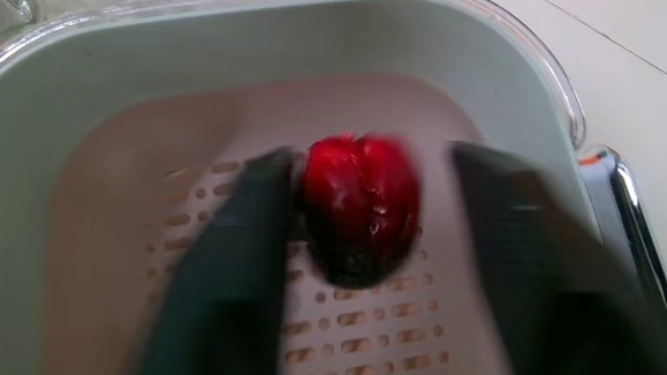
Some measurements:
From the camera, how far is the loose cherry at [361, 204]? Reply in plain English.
The loose cherry at [361, 204] appears at a camera distance of 3.2 in.

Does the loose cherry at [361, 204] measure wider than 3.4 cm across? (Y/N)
N

